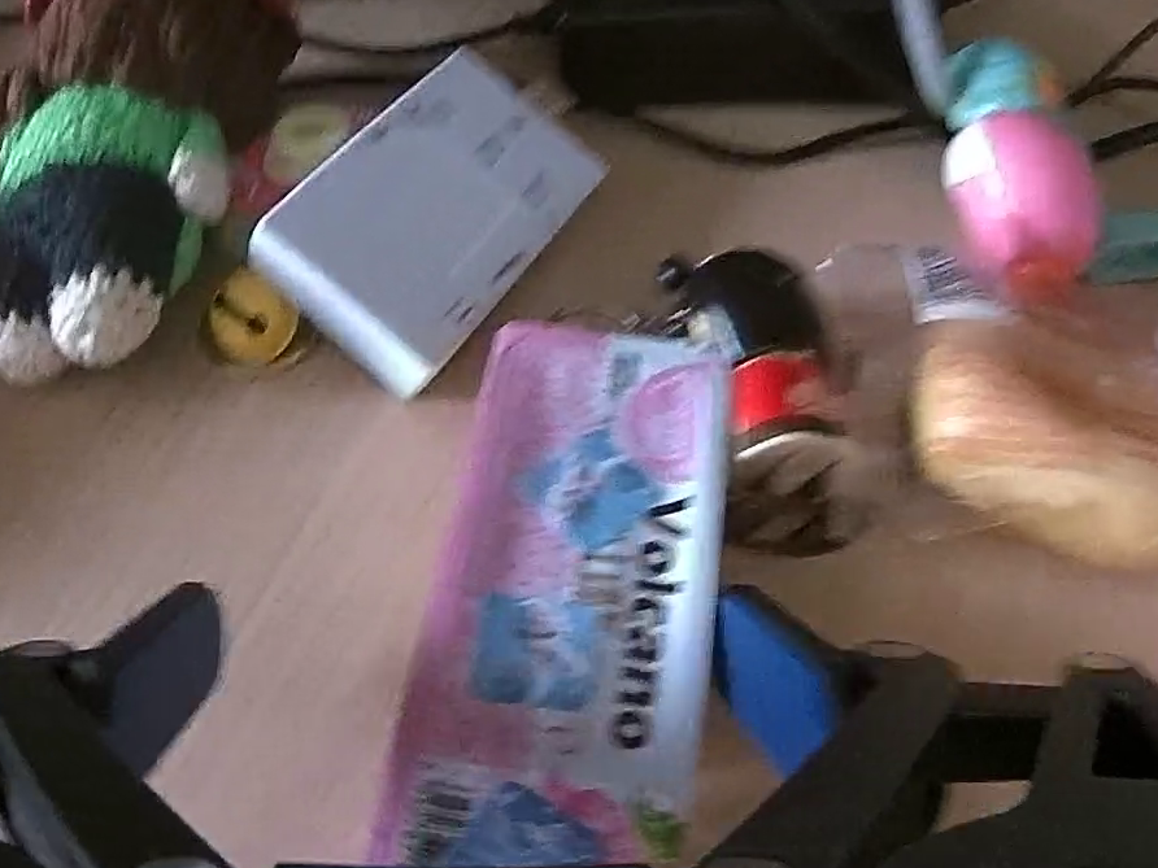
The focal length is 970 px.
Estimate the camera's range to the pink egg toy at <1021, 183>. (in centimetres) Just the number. 19.2
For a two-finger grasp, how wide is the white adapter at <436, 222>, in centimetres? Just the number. 4.8
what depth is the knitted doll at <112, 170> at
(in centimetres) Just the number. 19.8
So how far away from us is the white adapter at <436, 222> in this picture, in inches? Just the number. 8.2
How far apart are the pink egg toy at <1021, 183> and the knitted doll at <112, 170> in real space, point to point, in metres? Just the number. 0.204
